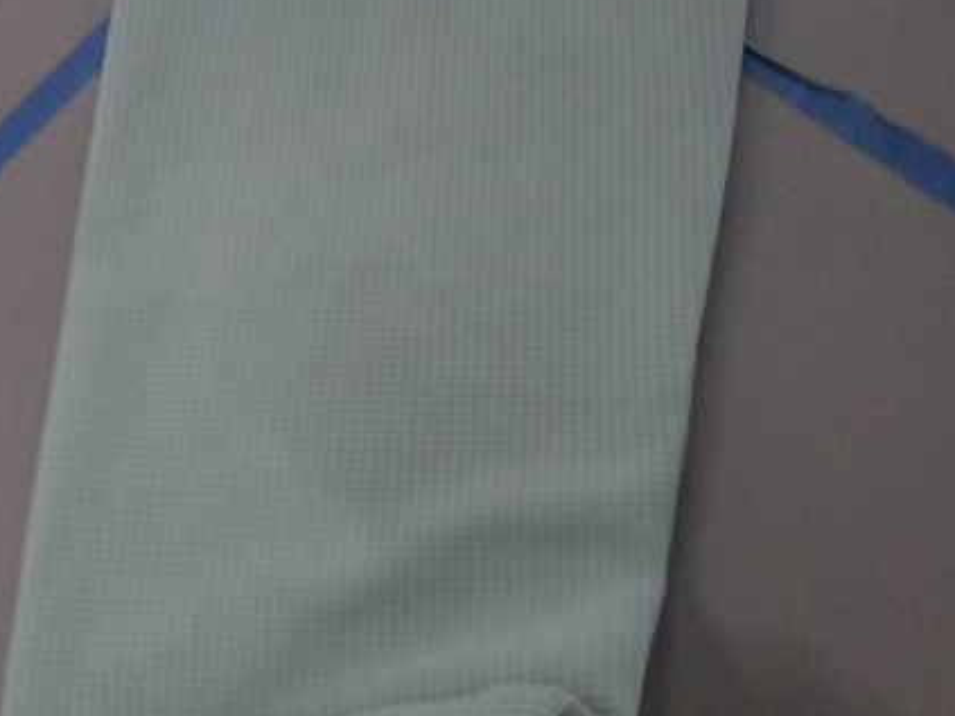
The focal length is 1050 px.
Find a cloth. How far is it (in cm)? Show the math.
Position in the image: (369, 416)
Edge pixels: (70, 279), (691, 372)
Span in pixels = √((691 - 70)² + (372 - 279)²) = 628 px
Real span ≈ 13.7 cm
Depth = focal length · real span / span in pixels = 1050 · 13.7 / 628 = 22.9 cm
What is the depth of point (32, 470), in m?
0.228
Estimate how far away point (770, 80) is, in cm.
22.5
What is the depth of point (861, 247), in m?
0.212
